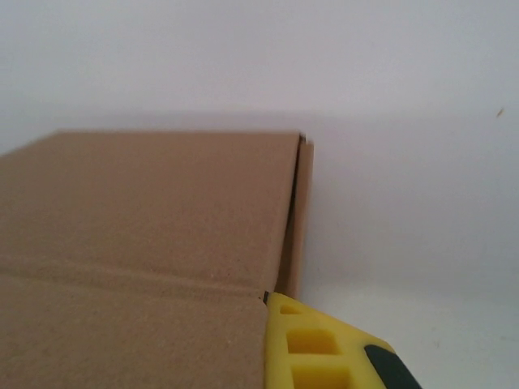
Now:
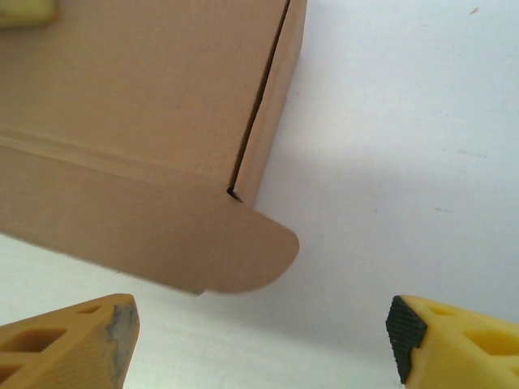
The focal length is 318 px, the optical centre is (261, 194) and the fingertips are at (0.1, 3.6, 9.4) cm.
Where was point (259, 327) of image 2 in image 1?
out of view
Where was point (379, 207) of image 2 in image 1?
[441, 339]
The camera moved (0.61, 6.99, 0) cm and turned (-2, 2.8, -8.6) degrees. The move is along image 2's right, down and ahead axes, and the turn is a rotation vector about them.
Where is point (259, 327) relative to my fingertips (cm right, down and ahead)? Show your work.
Match in image 1: out of view, so can't triangulate
Estimated depth ≈ 14.8 cm
Right of the camera = (x - centre x) * depth / focal length = (259 - 261) * 14.8 / 318 = -0.1 cm
Down from the camera = (y - centre y) * depth / focal length = (327 - 194) * 14.8 / 318 = 6.2 cm
From the fingertips = (right, down, depth) - fingertips = (-0.1, 6.2, 14.8) - (0.1, 3.6, 9.4) = (-0.2, 2.6, 5.4) cm
Between the fingers? no
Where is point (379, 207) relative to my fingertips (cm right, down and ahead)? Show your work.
Match in image 1: (441, 339)
Lens distortion: small
Without the rotation = (441, 339) rotated by (2, -2.8, 8.6) degrees = (397, 346)
Shift in y = 346 - 207 = 139 px
Pixels from centre = 346 - 194 = 152 px
Depth = (focal length * move down - pixels from centre * move ahead) / shift = (318 * 6.99 - 152 * 0) / 139 = (2222.82 - 0) / 139 = 2222.82 / 139 = 16.0 cm
Right of the camera = (x - centre x) * depth / focal length = (379 - 261) * 16.0 / 318 = 5.9 cm
Down from the camera = (y - centre y) * depth / focal length = (207 - 194) * 16.0 / 318 = 0.7 cm
From the fingertips = (right, down, depth) - fingertips = (5.9, 0.7, 16.0) - (0.1, 3.6, 9.4) = (5.8, -2.9, 6.6) cm
Between the fingers? no
